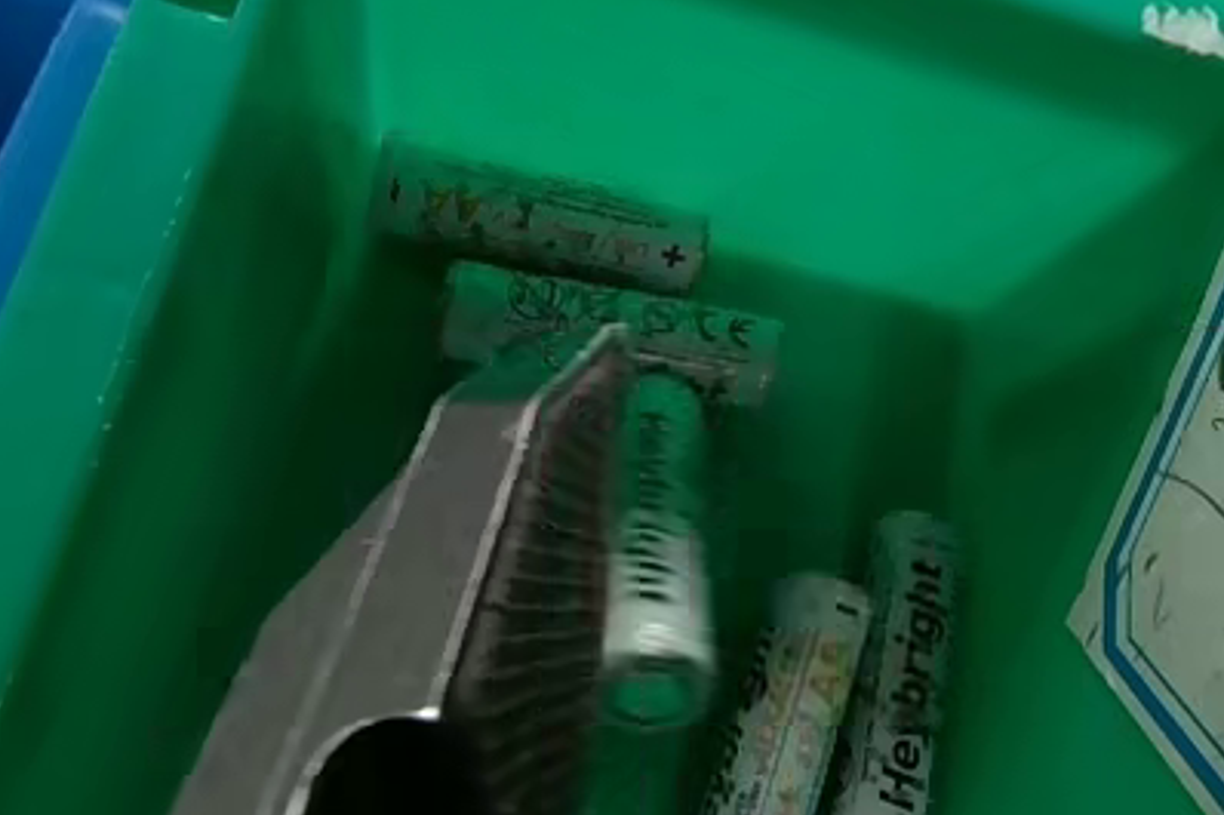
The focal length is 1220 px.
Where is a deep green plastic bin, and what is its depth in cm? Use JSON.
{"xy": [927, 127], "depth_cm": 15.5}
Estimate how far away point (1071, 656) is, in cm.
15.4
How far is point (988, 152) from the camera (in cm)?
15.7
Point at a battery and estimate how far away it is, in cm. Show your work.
Pixel: (761, 798)
Edge pixels: (717, 752), (823, 783)
Span in the image = √((823 - 717)² + (783 - 752)²) = 110 px
Real span ≈ 1.5 cm
Distance from the camera = focal length × real span / span in the image = 1220 × 1.5 / 110 = 16.6 cm
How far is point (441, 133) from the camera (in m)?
0.173
